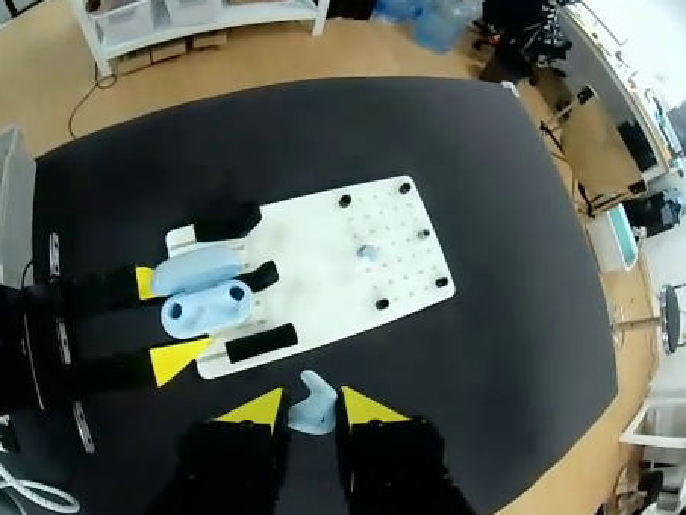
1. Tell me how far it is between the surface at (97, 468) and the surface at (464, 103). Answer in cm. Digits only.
73.2
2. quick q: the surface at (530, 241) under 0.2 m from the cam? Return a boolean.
false
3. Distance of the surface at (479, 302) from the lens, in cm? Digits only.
37.7
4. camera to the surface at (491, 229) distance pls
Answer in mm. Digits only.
413
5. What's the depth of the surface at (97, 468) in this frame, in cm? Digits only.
21.5
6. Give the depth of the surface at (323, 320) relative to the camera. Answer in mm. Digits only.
319
